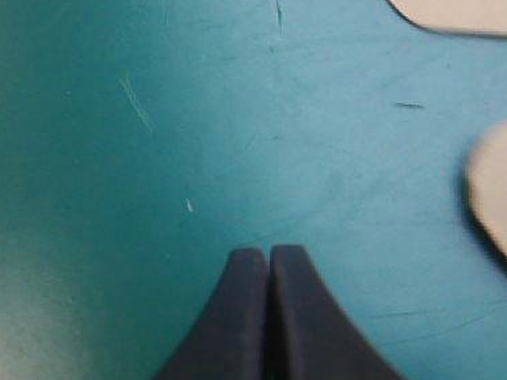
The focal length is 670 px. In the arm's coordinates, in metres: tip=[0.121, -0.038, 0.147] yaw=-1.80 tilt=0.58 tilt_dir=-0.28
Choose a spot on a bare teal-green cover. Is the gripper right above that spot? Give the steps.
Bare teal-green cover: pixel (37, 99)
Going straight down, the gripper lands at: (260, 286)
Gap right in the picture ≈ -0.067 m
Gap up in the picture ≈ 0.056 m
Picture right, in the arm's axes = (cos(yaw), sin(yaw)) = (cos(-1.80), sin(-1.80)) = (-0.227, -0.974)
Picture up, in the arm's axes = (-sin(yaw), cos(yaw)) = (0.974, -0.227)
Move = gap right × picture right + gap up × picture up = -0.067 × (-0.227, -0.974) + 0.056 × (0.974, -0.227) = (0.070, 0.053) m
Goal = tip + move = (0.121, -0.038) + (0.070, 0.053) = (0.191, 0.015) m
Distance to move = √(0.070² + 0.053²) = 0.088 m
Lined up (within 0.02 m)? 0.088 ≥ 0.02, so no
